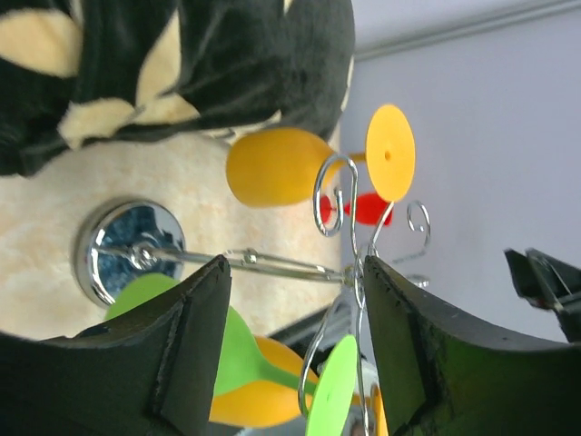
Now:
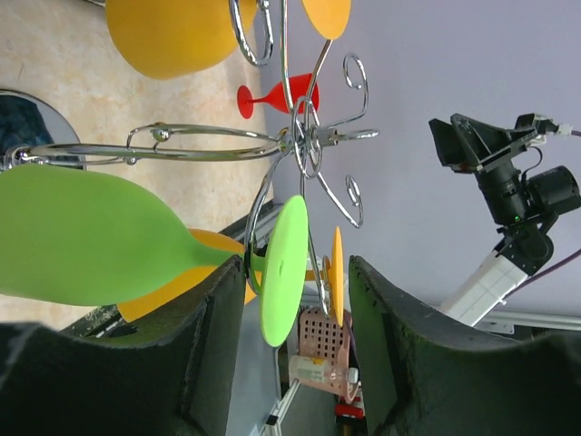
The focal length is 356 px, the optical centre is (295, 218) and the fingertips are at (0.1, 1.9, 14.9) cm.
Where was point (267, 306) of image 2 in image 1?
[312, 426]
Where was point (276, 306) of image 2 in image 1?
[320, 428]
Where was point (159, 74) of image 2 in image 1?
[255, 205]
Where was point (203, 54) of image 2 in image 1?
[292, 198]
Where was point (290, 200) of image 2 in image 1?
[343, 339]
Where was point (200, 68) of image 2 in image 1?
[288, 206]
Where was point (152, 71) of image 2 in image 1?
[250, 202]
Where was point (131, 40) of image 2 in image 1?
[241, 182]
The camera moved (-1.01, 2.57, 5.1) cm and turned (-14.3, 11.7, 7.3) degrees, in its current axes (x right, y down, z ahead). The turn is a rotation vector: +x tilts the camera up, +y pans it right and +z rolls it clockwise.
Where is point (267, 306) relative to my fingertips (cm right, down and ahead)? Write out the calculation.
In image 1: (312, 426)
Lens distortion: too large to triangulate
Depth by eye ~ 15.4 cm
Right of the camera = (x - centre x) * depth / focal length = (267 - 295) * 15.4 / 356 = -1.2 cm
Down from the camera = (y - centre y) * depth / focal length = (306 - 218) * 15.4 / 356 = 3.8 cm
Offset = (right, down, depth) - fingertips = (-1.2, 3.8, 15.4) - (0.1, 1.9, 14.9) = (-1.3, 1.9, 0.5) cm
Between the fingers? maybe
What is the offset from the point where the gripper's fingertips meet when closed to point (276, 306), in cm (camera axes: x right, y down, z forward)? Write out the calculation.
In image 1: (320, 428)
Lens distortion: too large to triangulate
Depth by eye ~ 16.8 cm
Right of the camera = (x - centre x) * depth / focal length = (276 - 295) * 16.8 / 356 = -0.9 cm
Down from the camera = (y - centre y) * depth / focal length = (306 - 218) * 16.8 / 356 = 4.2 cm
Offset = (right, down, depth) - fingertips = (-0.9, 4.2, 16.8) - (0.1, 1.9, 14.9) = (-1.0, 2.3, 1.9) cm
Between the fingers? no
